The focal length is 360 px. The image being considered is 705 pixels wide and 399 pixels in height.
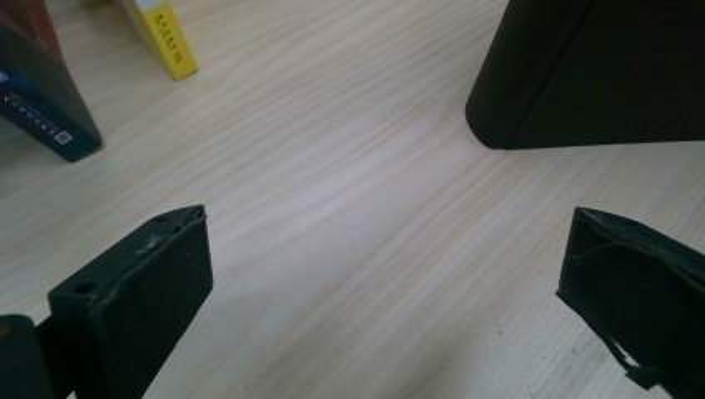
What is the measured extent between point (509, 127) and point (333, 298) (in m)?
0.109

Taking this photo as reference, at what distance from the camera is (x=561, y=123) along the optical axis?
0.163 meters

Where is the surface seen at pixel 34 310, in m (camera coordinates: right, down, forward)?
(-0.112, 0.039, 0.126)

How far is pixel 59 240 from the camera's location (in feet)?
0.466

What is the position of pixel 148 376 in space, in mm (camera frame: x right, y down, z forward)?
(-36, 31, 63)

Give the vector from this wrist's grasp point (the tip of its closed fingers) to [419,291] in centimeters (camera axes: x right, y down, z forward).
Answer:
(1.6, 2.8, 2.5)

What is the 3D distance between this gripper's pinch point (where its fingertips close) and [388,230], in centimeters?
3.9

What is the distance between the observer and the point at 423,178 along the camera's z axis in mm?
167

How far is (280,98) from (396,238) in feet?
0.322

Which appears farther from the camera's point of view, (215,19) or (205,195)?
(215,19)

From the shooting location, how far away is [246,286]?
0.136 metres

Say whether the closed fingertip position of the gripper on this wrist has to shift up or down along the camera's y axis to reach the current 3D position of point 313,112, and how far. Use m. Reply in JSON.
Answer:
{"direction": "up", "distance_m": 0.053}

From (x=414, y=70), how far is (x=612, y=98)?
0.323 feet

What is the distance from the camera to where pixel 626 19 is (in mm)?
119

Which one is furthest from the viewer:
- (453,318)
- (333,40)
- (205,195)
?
(333,40)

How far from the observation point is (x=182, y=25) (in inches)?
8.73

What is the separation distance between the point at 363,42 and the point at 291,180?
11.0 cm

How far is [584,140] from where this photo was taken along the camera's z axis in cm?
17.6

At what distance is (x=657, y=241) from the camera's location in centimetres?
6.4

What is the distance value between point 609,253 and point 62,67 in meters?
0.243

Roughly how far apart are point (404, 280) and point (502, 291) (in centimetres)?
3.8

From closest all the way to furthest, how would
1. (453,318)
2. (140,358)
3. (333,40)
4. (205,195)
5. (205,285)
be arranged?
(140,358) → (205,285) → (453,318) → (205,195) → (333,40)

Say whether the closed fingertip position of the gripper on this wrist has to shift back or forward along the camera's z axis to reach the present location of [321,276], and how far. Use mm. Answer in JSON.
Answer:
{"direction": "forward", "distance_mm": 26}

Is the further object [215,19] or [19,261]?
[215,19]

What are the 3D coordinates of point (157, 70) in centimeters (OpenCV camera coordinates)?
(-10.7, -7.1, 19.8)

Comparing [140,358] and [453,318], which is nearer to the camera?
[140,358]

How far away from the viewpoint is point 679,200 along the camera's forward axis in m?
0.166
